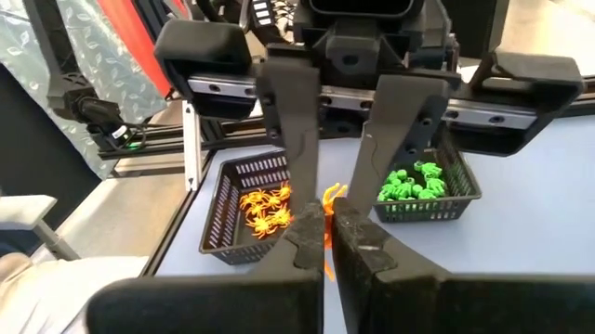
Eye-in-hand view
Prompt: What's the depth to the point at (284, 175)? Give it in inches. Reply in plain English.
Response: From the viewpoint of this photo, the point at (284, 175) is 17.3 in away.

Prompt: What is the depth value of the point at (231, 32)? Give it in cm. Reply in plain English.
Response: From the viewpoint of this photo, the point at (231, 32) is 14.1 cm away.

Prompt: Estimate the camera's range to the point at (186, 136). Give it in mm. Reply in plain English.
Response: Looking through the camera, the point at (186, 136) is about 500 mm away.

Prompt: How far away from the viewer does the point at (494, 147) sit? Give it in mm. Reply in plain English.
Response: From the viewpoint of this photo, the point at (494, 147) is 164 mm away.

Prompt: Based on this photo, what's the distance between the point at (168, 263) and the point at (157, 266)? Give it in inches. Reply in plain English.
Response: The distance of the point at (168, 263) from the point at (157, 266) is about 0.7 in.

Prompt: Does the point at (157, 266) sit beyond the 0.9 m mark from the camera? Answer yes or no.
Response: No

